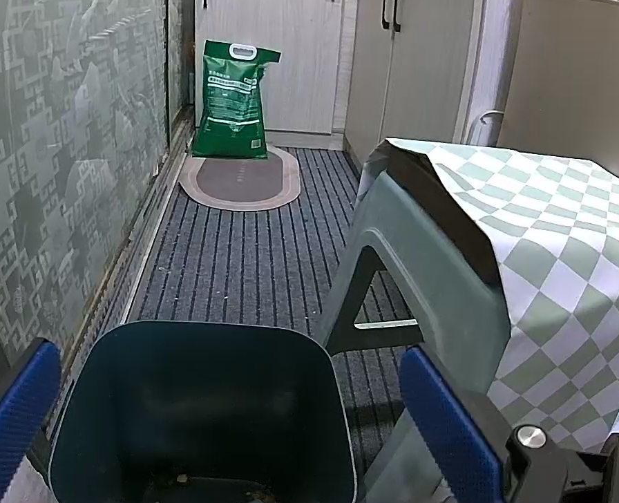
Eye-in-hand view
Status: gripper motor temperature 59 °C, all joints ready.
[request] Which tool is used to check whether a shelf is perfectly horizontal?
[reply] A spirit level
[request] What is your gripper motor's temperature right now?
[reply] 59 °C
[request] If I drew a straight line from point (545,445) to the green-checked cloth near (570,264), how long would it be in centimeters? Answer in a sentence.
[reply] Measured in 3D, the distance from point (545,445) to the green-checked cloth near (570,264) is 20.9 cm.
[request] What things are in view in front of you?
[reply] There is a dark bin, a stool, a checked cloth, a green bag, a small mat, a striped carpet and some cabinet doors.
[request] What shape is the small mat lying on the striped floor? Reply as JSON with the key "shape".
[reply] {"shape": "oval"}
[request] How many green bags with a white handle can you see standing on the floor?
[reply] Just one
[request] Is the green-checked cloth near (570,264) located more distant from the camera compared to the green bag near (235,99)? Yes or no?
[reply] No
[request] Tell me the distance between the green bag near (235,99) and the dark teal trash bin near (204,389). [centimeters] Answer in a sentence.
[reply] A straight line from the green bag near (235,99) to the dark teal trash bin near (204,389) would be 117.6 cm long.
